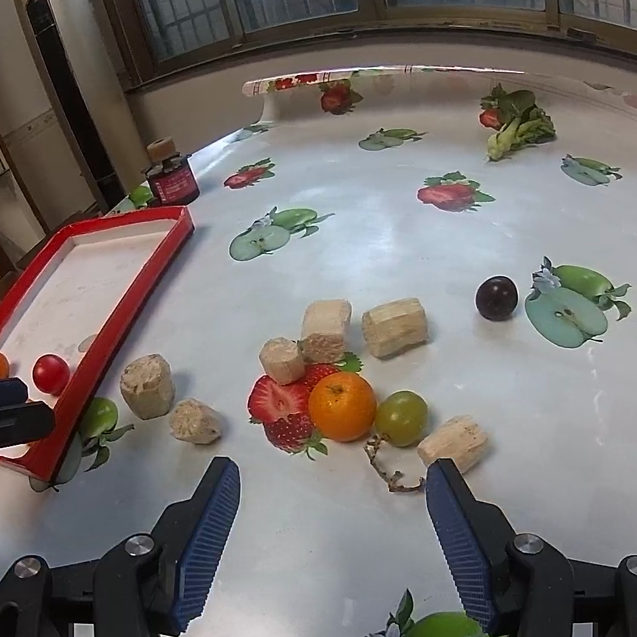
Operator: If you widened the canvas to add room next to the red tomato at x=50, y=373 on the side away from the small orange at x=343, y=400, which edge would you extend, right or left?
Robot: left
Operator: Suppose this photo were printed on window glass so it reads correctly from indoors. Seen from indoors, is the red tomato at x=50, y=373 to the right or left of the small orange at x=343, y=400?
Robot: left
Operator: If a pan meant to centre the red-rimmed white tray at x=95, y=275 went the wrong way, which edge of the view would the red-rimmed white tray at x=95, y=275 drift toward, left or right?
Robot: left
